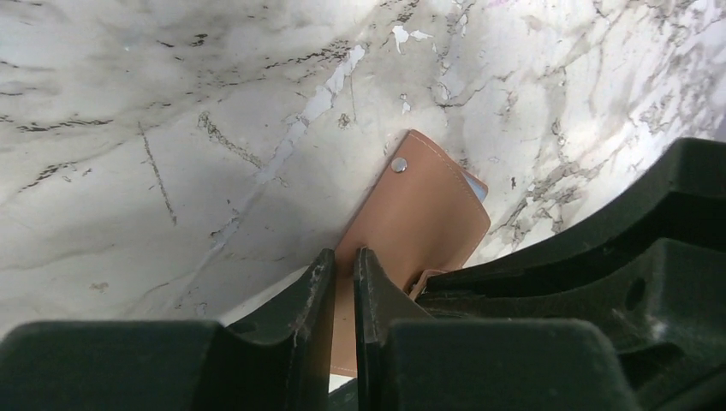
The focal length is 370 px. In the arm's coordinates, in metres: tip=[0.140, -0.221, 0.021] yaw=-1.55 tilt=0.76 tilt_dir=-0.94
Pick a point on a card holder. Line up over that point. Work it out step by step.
Card holder: at (422, 223)
Going straight down, the gripper lands at: (332, 245)
Offset right in the image: about 0.038 m
Offset up in the image: about 0.004 m
Image right, in the arm's axes = (cos(yaw), sin(yaw)) = (cos(-1.55), sin(-1.55)) = (0.021, -1.000)
Image up, in the arm's axes = (-sin(yaw), cos(yaw)) = (1.000, 0.021)
Move = offset right * image right + offset up * image up = 0.038 * (0.021, -1.000) + 0.004 * (1.000, 0.021) = (0.005, -0.038) m
Goal = tip + move = (0.140, -0.221) + (0.005, -0.038) = (0.145, -0.259) m
Length of the move = sqrt(0.005^2 + (-0.038)^2) = 0.038 m
Lined up to begin with (within 0.02 m)? 0.038 >= 0.02, so no
